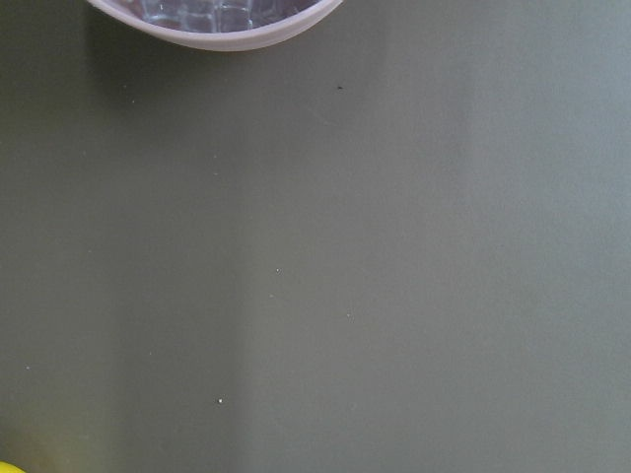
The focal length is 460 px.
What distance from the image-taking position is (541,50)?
12.36 inches

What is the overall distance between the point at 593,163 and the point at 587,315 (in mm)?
108

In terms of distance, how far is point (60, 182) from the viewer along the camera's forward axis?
1.033 feet

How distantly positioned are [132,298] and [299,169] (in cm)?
14.8

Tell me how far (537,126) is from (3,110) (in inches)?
14.52

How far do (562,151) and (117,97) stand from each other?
31.0 cm

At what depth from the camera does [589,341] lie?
1.069 ft

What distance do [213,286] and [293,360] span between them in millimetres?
77

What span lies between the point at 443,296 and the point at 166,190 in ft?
0.681

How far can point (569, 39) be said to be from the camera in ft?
1.029

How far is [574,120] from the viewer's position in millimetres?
317

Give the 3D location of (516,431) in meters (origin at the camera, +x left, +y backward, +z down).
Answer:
(-0.144, -0.329, 0.142)

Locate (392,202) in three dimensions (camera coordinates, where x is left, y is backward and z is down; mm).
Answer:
(-53, -319, -23)

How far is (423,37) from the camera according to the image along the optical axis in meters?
0.313

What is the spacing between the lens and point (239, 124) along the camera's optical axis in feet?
1.031

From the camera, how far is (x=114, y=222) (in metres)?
0.317

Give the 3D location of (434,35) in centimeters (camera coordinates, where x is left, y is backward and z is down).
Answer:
(-8.1, -31.3, -13.7)

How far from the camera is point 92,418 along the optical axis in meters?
0.325
